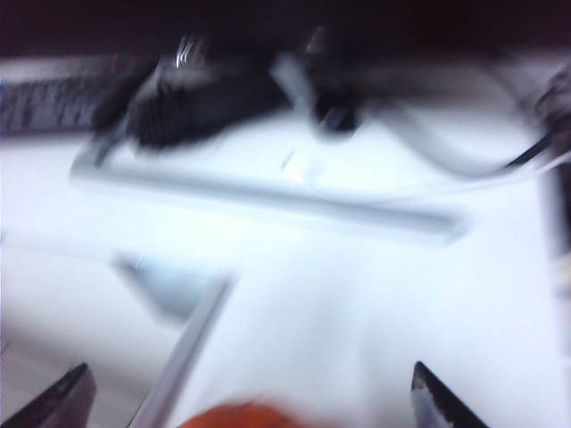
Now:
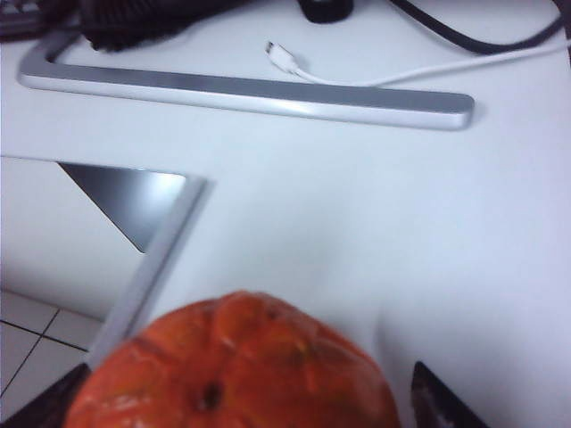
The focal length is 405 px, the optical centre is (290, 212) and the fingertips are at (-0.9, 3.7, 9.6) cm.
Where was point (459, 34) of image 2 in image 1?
[445, 160]
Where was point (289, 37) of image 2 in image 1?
[301, 152]
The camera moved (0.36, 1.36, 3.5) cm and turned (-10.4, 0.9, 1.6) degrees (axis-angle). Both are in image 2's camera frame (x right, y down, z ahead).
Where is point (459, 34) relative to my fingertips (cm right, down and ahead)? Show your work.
In image 1: (445, 160)
Lens distortion: small
Corrected for the turn = (445, 160) rotated by (10.4, -0.9, -1.6) degrees = (441, 79)
Disparity in y = 79 - 34 = 45 px
Pixels from centre = 79 - 212 = -133 px
Depth = (focal length * move down - pixels from centre * move ahead) / disparity = (405 * 1.36 - (-133) * 3.5) / 45 = (550.8 - (-465.5)) / 45 = 1016.3 / 45 = 22.6 cm
Right of the camera = (x - centre x) * depth / focal length = (459 - 290) * 22.6 / 405 = 9.4 cm
Down from the camera = (y - centre y) * depth / focal length = (34 - 212) * 22.6 / 405 = -9.9 cm
Offset = (right, down, depth) - fingertips = (9.4, -9.9, 22.6) - (-0.9, 3.7, 9.6) = (10.3, -13.6, 13.0) cm
Between the fingers? no
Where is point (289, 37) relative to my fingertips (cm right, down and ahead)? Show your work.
In image 1: (301, 152)
Lens distortion: small
Corrected for the turn = (301, 152) rotated by (10.4, -0.9, -1.6) degrees = (292, 74)
Disparity in y = 74 - 37 = 37 px
Pixels from centre = 74 - 212 = -138 px
Depth = (focal length * move down - pixels from centre * move ahead) / disparity = (405 * 1.36 - (-138) * 3.5) / 37 = (550.8 - (-483)) / 37 = 1033.8 / 37 = 27.9 cm
Right of the camera = (x - centre x) * depth / focal length = (289 - 290) * 27.9 / 405 = -0.1 cm
Down from the camera = (y - centre y) * depth / focal length = (37 - 212) * 27.9 / 405 = -12.1 cm
Offset = (right, down, depth) - fingertips = (-0.1, -12.1, 27.9) - (-0.9, 3.7, 9.6) = (0.8, -15.8, 18.3) cm
Between the fingers? no
